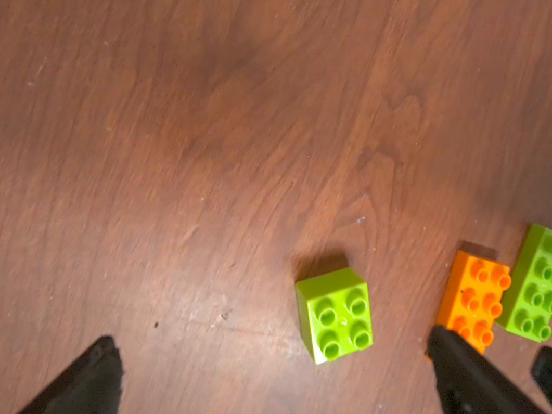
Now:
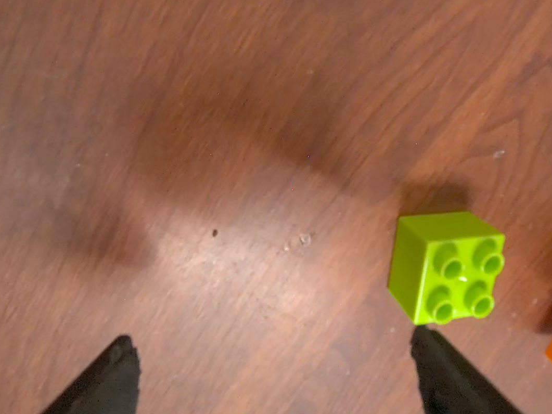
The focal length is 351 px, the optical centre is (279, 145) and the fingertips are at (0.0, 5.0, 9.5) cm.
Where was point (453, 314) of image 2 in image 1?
[339, 352]
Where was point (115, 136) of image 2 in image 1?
[73, 273]
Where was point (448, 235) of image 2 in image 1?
[323, 292]
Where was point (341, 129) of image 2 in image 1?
[233, 231]
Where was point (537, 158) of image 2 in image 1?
[393, 215]
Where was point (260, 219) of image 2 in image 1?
[188, 307]
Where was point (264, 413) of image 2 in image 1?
out of view
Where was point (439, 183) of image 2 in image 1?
[320, 251]
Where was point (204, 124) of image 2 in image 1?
[134, 250]
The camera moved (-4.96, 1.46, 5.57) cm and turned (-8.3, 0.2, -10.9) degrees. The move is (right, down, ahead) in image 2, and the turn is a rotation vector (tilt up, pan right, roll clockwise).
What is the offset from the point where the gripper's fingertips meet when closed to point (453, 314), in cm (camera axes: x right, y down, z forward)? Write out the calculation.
Match in image 1: (339, 352)
Lens distortion: small
Without the rotation = (339, 352) rotated by (8.3, -0.2, 10.9) degrees = (301, 295)
Disparity in x = 301 − 453 = -152 px
Pixels from centre = 301 − 279 = 22 px
Depth = (focal length × move right − pixels from centre × move ahead) ÷ disparity = (351 × (-4.96) − 22 × 5.57) ÷ (-152) = (-1740.96 − 122.54) ÷ (-152) = -1863.5 ÷ (-152) = 12.3 cm
Right of the camera ≈ 6.2 cm
Down from the camera ≈ 5.5 cm
Offset = (right, down, depth) − fingertips = (6.2, 5.5, 12.3) − (0.0, 5.0, 9.5) = (6.2, 0.5, 2.8) cm
Between the fingers? no
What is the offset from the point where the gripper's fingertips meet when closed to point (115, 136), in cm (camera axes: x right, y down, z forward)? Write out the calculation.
Match in image 1: (73, 273)
Lens distortion: small
Without the rotation = (73, 273) rotated by (8.3, -0.2, 10.9) degrees = (63, 179)
Disparity in x = 63 − 115 = -52 px
Pixels from centre = 63 − 279 = -216 px
Depth = (focal length × move right − pixels from centre × move ahead) ÷ disparity = (351 × (-4.96) − (-216) × 5.57) ÷ (-52) = (-1740.96 − (-1203.12)) ÷ (-52) = -537.84 ÷ (-52) = 10.3 cm
Right of the camera = (x − centre x) × depth ÷ focal length = (115 − 279) × 10.3 ÷ 351 = -4.8 cm
Down from the camera = (y − centre y) × depth ÷ focal length = (136 − 145) × 10.3 ÷ 351 = -0.3 cm
Offset = (right, down, depth) − fingertips = (-4.8, -0.3, 10.3) − (0.0, 5.0, 9.5) = (-4.8, -5.3, 0.8) cm
Between the fingers? no
